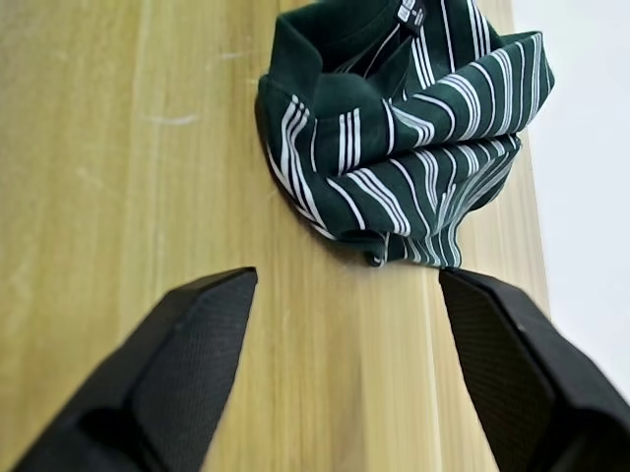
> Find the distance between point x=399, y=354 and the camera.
That's 224 mm.
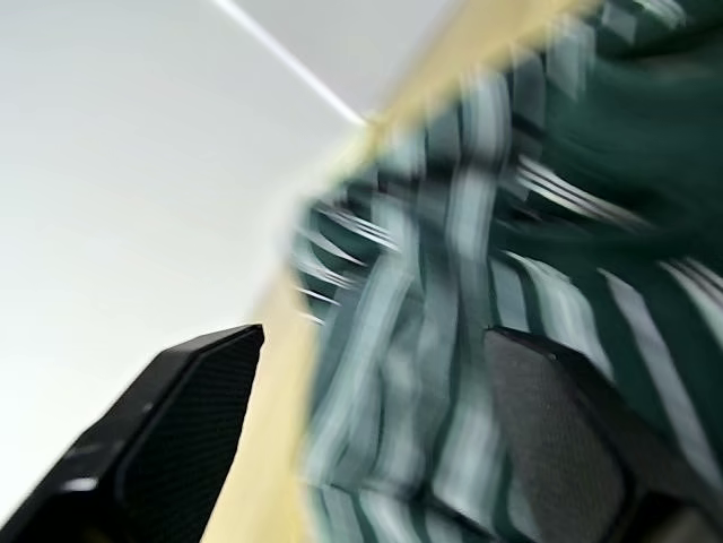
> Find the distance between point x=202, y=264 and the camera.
That's 640 mm.
